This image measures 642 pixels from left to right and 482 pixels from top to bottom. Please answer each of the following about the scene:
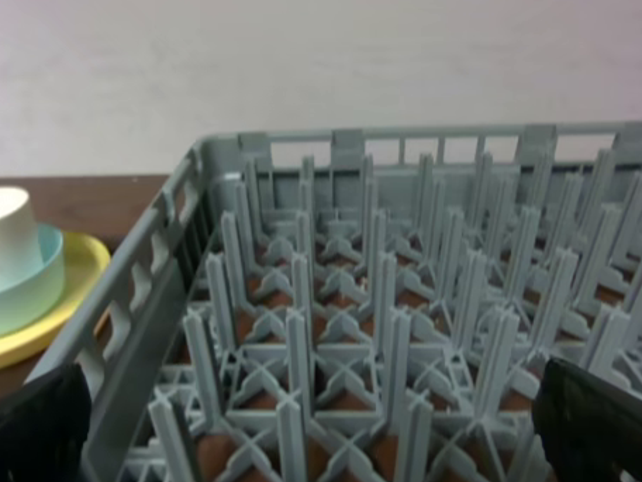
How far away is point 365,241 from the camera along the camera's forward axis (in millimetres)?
413

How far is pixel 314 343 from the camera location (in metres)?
0.325

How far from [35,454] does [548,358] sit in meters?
0.306

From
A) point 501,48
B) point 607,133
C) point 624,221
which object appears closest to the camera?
point 624,221

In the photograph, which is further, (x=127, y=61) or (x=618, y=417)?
(x=127, y=61)

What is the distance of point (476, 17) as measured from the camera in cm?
51.7

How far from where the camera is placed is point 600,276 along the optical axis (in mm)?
381

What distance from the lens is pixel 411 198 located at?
0.476m

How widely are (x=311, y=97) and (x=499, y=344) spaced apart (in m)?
0.418

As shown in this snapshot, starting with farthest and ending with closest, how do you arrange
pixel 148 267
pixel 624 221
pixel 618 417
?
pixel 624 221
pixel 148 267
pixel 618 417

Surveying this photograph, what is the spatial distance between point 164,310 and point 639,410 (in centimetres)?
29.8

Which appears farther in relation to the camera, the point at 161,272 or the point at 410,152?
the point at 410,152

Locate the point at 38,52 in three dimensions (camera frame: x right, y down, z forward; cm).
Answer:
(-35.5, -23.6, 55.3)

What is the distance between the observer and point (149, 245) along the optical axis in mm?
311

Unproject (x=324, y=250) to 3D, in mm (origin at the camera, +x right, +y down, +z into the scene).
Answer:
(3, 9, 438)

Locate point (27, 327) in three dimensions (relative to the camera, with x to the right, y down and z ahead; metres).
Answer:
(-0.234, 0.069, 0.353)

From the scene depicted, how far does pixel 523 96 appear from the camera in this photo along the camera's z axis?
22.08 inches

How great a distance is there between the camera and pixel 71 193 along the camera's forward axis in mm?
580

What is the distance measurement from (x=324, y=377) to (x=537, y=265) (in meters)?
0.206

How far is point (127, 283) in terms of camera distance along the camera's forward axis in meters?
0.272

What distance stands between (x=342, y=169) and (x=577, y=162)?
0.766ft

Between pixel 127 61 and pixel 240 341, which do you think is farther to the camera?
pixel 127 61

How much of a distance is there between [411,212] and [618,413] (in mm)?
413
